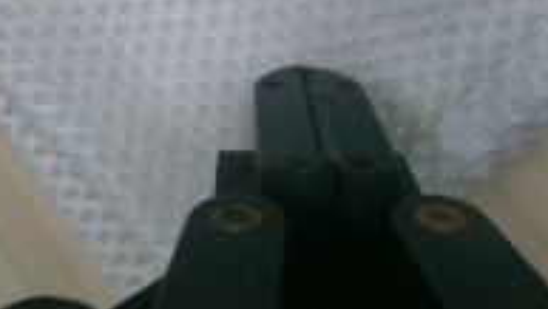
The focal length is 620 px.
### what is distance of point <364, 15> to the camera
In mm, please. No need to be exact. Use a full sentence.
Point <364, 15> is at a depth of 100 millimetres.

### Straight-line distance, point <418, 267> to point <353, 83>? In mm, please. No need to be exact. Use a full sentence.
The direct distance between point <418, 267> and point <353, 83> works out to 42 millimetres.

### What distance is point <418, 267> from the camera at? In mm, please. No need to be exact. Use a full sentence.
The estimated depth of point <418, 267> from the camera is 58 millimetres.

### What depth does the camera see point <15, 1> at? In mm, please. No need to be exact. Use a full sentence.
The photo places point <15, 1> at a depth of 114 millimetres.

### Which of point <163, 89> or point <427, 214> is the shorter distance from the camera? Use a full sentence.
Of point <427, 214> and point <163, 89>, the one nearer the lens is point <427, 214>.

